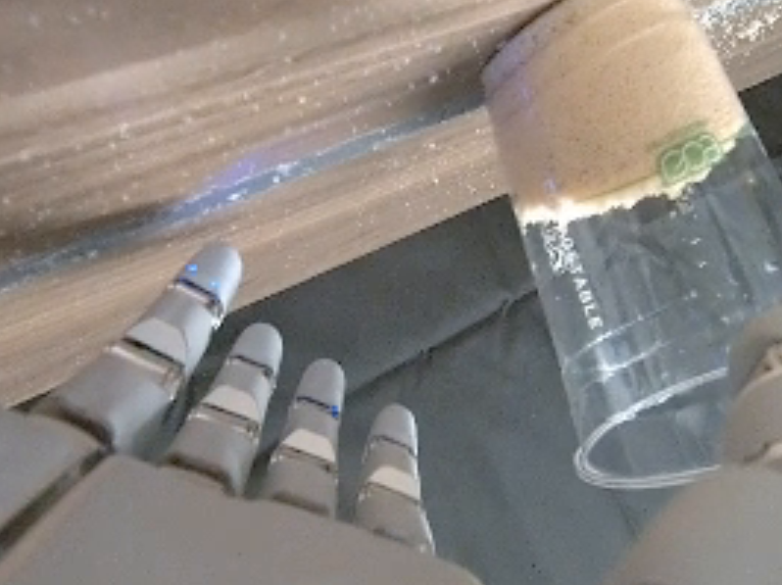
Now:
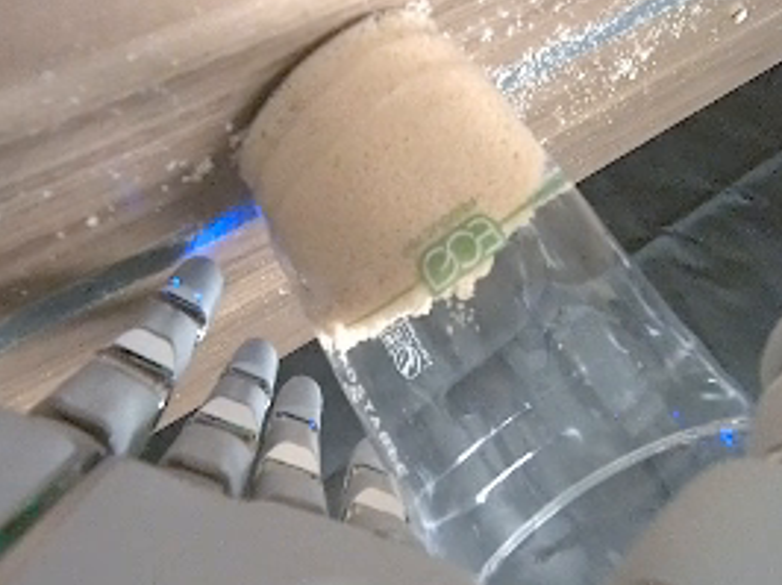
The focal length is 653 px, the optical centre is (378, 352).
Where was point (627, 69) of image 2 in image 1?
[754, 30]
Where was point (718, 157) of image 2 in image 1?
[770, 130]
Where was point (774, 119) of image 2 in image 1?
out of view
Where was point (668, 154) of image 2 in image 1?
hidden
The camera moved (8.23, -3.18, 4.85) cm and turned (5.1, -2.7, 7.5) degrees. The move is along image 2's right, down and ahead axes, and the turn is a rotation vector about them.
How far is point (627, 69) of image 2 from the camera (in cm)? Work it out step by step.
Same point in image 1: (754, 30)
Lens distortion: small, but non-square pixels can throw off triangulation
Depth by eye ~ 31.3 cm
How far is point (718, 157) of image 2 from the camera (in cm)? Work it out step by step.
Same point in image 1: (770, 130)
Lens distortion: small, but non-square pixels can throw off triangulation
Depth by eye ~ 60.6 cm
